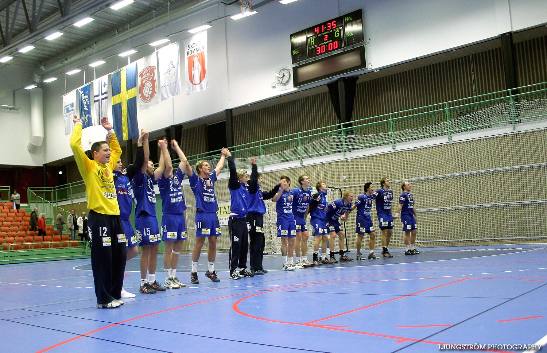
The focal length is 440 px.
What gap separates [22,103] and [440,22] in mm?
32276

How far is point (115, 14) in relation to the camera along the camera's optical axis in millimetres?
26984

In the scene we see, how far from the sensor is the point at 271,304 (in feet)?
16.4

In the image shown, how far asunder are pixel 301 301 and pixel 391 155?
13.2 m

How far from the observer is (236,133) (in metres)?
28.1

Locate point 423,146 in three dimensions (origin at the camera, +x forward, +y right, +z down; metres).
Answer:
(16.56, 5.60, -1.11)

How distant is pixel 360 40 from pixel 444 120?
551 centimetres

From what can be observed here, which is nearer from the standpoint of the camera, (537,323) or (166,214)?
(537,323)

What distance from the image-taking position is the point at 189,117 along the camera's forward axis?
88.9ft

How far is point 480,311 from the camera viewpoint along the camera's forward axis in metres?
3.76

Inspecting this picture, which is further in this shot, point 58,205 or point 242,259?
point 58,205

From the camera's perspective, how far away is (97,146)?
5777mm

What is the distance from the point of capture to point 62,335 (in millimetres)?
3969

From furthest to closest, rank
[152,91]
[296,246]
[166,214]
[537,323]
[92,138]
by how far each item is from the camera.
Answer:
1. [92,138]
2. [152,91]
3. [296,246]
4. [166,214]
5. [537,323]

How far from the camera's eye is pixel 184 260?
59.3 feet

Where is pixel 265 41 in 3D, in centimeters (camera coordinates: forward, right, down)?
(2347, -41, -713)

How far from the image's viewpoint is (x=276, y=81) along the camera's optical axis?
22.8 meters

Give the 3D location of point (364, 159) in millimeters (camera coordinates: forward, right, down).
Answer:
(17906, 3661, -668)

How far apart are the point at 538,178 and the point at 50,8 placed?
86.4 feet

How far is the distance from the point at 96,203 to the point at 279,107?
68.8 feet

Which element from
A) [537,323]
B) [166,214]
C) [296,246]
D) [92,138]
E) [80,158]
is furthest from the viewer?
[92,138]

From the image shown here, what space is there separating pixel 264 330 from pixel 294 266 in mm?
6378
